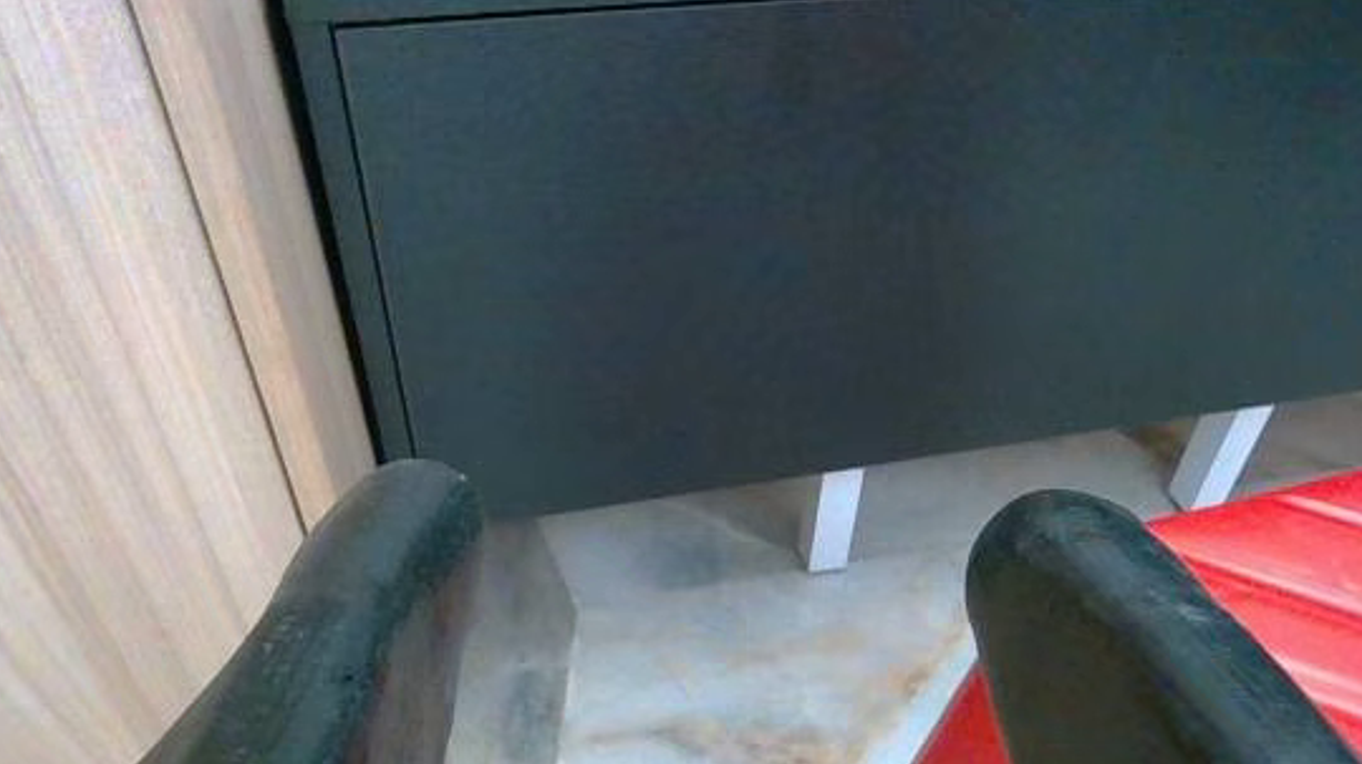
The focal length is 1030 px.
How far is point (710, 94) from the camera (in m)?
0.53
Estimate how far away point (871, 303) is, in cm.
65.5
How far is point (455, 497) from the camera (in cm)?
9.8
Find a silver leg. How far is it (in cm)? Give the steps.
Location: (1214, 457)
Edges: (1191, 439), (1245, 466)
Size in the image = √((1245 - 1191)² + (466 - 439)²) = 60 px
Real size ≈ 5.6 cm
Depth = focal length × real size / size in the image = 1030 × 5.6 / 60 = 96.1 cm
